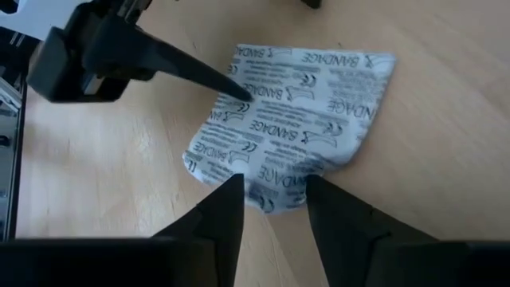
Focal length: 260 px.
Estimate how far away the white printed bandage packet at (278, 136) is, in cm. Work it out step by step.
True size: about 6.9 cm
Endpoints: (246, 201), (321, 50)
Apparent size = sqrt((321 - 246)^2 + (201 - 50)^2) = 169 px
Distance from the camera = focal length * true size / apparent size = 260 * 6.9 / 169 = 10.6 cm
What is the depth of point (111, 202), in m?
0.183
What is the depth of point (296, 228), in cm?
9.6
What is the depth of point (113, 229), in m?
0.175
